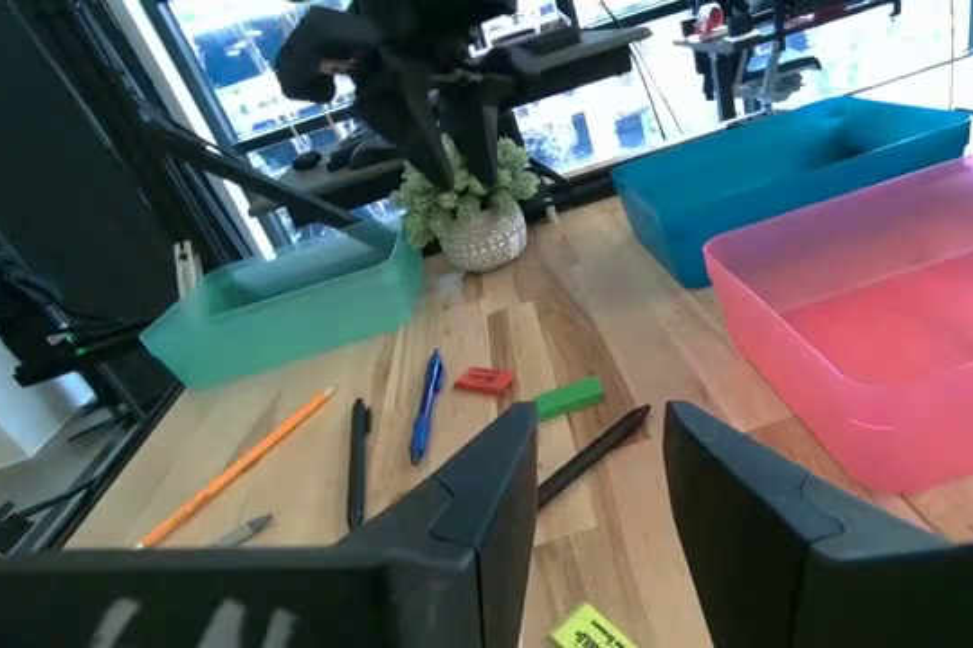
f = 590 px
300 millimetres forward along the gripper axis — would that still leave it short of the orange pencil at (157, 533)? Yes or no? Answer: No
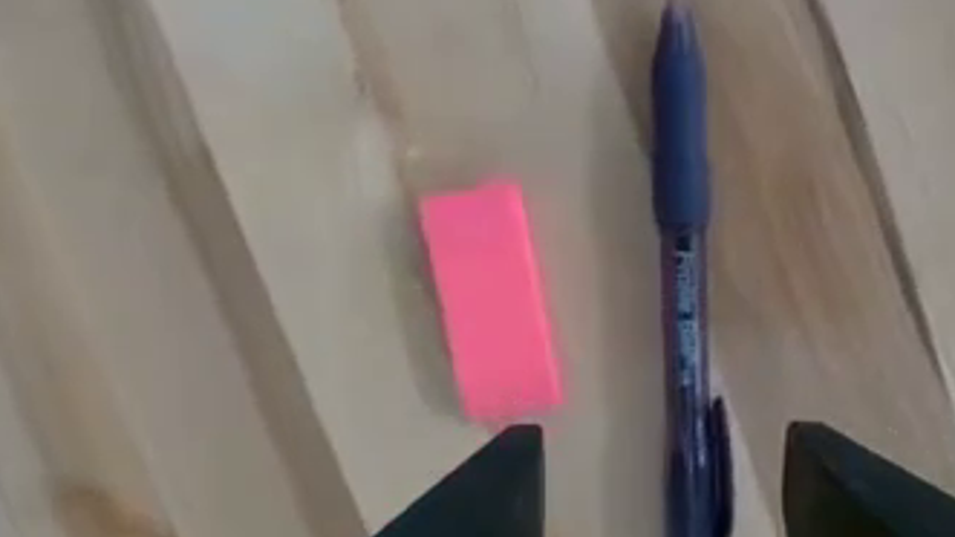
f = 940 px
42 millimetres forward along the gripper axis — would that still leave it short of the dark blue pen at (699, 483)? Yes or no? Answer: Yes
